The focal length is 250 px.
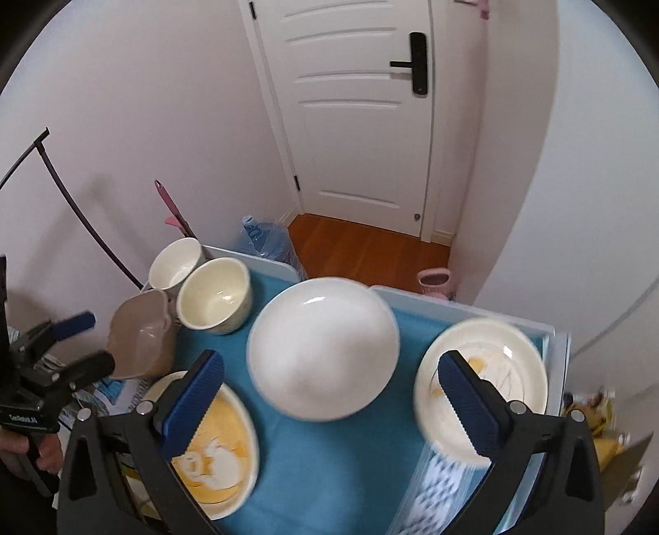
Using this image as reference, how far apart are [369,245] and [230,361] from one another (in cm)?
105.7

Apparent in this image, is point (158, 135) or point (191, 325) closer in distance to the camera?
point (191, 325)

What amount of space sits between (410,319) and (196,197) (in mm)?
870

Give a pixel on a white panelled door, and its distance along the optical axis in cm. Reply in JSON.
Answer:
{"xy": [363, 107], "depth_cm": 81.5}

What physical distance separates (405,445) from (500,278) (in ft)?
0.991

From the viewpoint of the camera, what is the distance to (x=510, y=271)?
33.0 cm

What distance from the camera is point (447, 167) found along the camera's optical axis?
869 mm

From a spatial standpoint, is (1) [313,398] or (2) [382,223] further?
(2) [382,223]

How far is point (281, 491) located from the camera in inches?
7.57

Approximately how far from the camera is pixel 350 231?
133.5 centimetres

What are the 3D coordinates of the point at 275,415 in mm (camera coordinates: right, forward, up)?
(-57, 246, -149)

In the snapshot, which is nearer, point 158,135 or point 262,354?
point 262,354

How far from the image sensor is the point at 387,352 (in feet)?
0.831

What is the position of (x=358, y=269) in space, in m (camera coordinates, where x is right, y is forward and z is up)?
(0.143, 1.183, 0.042)

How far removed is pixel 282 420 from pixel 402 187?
106.7 centimetres

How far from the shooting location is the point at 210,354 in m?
0.090

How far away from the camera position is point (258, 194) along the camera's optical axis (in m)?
1.120

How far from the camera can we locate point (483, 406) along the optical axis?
0.062 m
